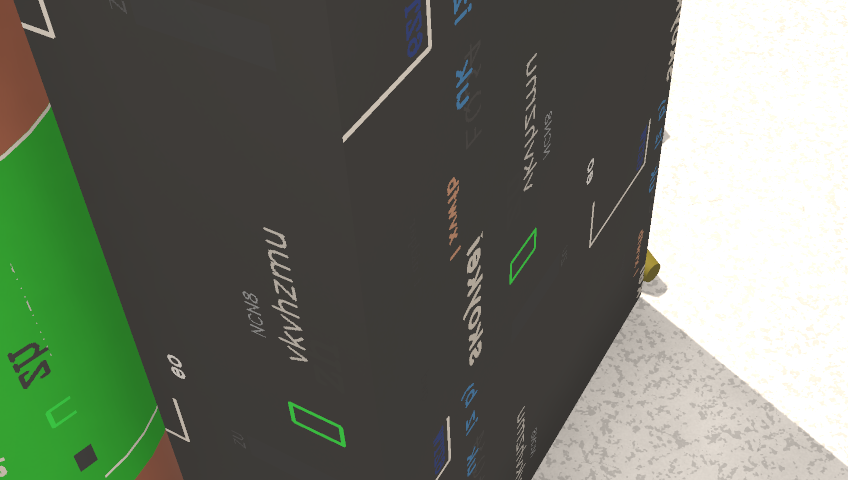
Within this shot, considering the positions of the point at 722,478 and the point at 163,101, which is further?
the point at 722,478

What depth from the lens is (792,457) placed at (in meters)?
0.34

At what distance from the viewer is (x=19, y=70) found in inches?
8.62

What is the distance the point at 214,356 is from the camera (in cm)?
23.3

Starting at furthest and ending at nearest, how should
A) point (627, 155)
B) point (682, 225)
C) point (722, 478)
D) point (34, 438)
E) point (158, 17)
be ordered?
point (682, 225)
point (722, 478)
point (627, 155)
point (34, 438)
point (158, 17)

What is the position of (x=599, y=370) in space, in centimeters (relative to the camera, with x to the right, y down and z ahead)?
(5.8, 4.3, 37.1)

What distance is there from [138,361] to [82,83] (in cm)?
11.5

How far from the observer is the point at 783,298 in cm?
38.9

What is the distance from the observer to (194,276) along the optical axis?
0.21 m

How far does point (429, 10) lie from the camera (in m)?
0.17

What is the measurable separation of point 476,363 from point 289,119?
10.4cm

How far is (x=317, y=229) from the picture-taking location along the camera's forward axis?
0.18m

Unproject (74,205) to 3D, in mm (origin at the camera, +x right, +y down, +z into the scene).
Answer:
(-76, -8, 247)

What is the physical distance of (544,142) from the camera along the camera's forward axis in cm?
24.5

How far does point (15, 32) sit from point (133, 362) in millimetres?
100

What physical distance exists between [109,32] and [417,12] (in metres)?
0.05

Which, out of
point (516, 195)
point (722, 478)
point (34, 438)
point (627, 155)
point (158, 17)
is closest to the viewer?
point (158, 17)

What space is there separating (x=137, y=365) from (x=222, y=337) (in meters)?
0.07

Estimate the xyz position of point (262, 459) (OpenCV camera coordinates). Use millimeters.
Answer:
(-36, 50, 254)

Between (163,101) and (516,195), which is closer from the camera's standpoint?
(163,101)

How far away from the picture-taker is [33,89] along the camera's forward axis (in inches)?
8.84

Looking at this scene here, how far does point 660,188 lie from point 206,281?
25.5cm
